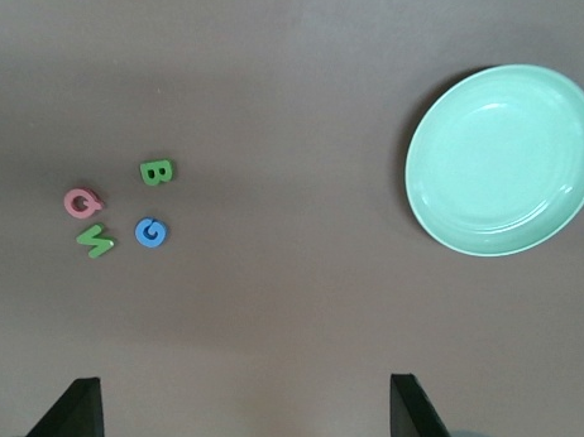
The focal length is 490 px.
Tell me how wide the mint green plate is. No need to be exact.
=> 20 centimeters
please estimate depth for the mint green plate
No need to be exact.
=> 51 centimeters
